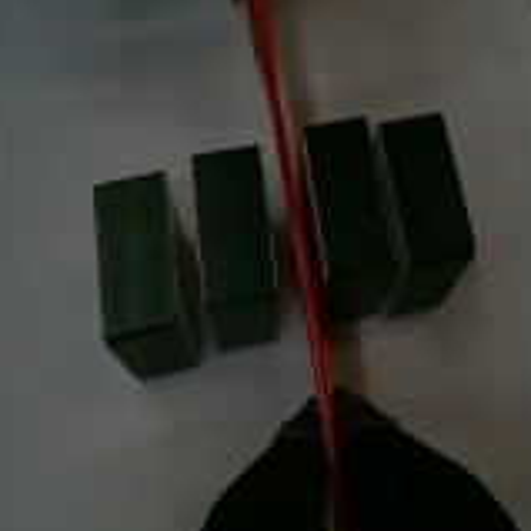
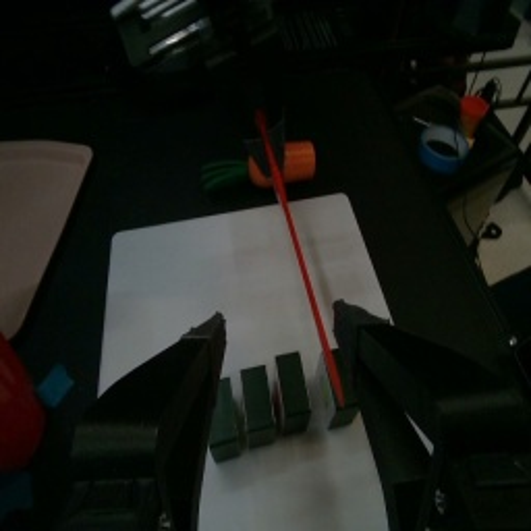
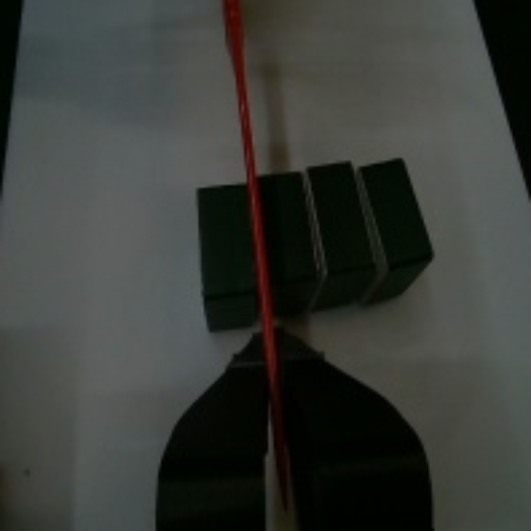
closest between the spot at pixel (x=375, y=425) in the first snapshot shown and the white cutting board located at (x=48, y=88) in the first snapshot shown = spot at pixel (x=375, y=425) in the first snapshot shown
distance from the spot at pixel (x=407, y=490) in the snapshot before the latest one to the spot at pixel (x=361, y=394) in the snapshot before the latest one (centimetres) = 2.7
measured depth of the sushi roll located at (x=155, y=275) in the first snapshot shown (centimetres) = 12.1
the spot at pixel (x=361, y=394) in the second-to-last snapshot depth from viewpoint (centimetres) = 11.9
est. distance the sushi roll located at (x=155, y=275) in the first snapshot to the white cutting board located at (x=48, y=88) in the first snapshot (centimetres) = 8.5
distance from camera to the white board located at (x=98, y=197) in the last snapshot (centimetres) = 17.4
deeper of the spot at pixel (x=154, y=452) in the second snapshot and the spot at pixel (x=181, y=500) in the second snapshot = spot at pixel (x=181, y=500) in the second snapshot
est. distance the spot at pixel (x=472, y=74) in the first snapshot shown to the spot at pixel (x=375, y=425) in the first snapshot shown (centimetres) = 10.6
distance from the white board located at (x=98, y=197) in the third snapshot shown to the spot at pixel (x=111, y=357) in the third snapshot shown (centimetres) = 5.4
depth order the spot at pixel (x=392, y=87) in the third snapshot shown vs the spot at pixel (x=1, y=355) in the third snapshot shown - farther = spot at pixel (x=392, y=87) in the third snapshot shown
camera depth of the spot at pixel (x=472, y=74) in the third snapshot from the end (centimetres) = 16.8
